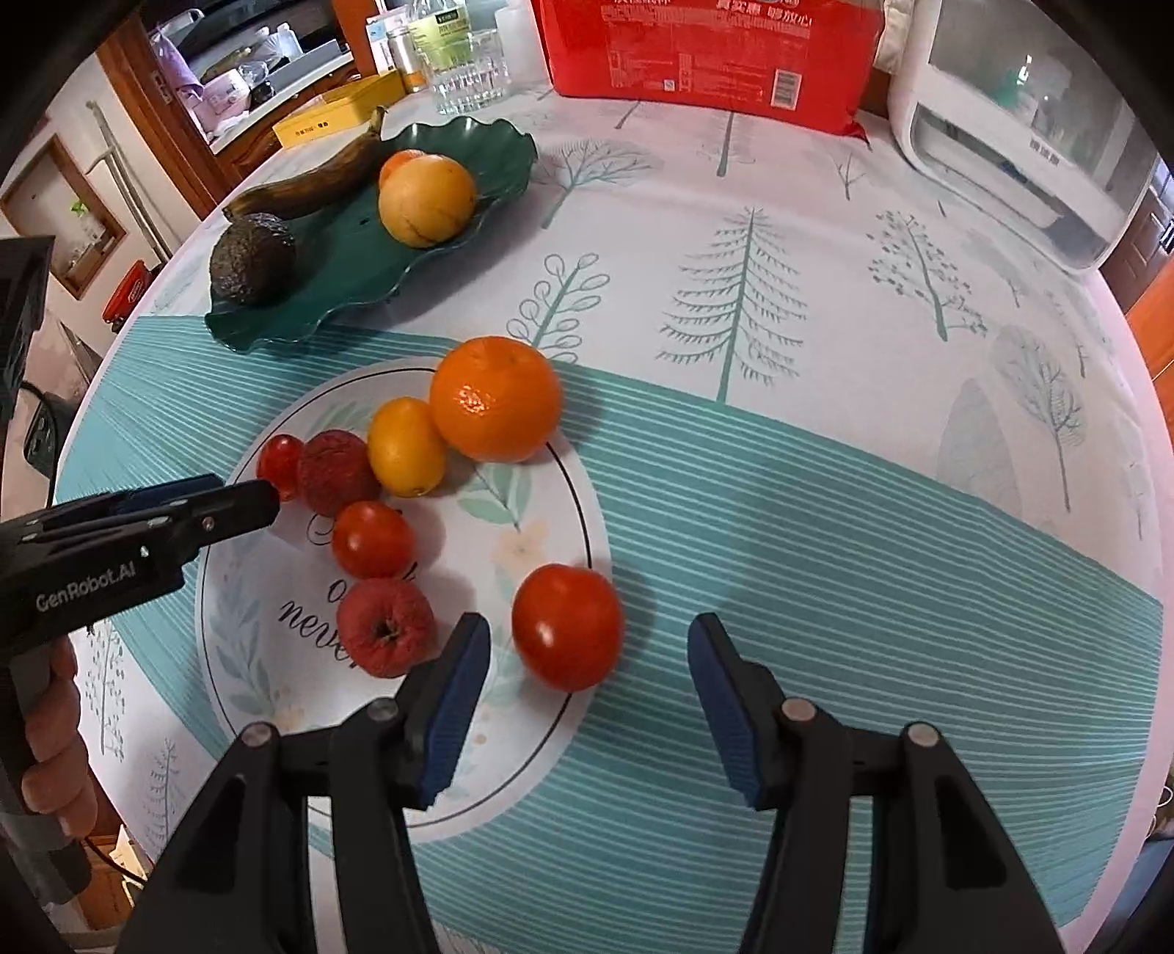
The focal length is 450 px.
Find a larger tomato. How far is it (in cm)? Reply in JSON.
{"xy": [566, 627], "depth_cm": 11.7}
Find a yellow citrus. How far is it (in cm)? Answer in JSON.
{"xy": [406, 446], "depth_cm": 14.0}
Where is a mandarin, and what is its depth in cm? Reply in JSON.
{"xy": [495, 398], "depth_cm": 13.2}
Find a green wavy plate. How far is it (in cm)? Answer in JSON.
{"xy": [352, 265], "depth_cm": 21.0}
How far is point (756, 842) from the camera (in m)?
0.111
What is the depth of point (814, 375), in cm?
16.6
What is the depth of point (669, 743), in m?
0.127
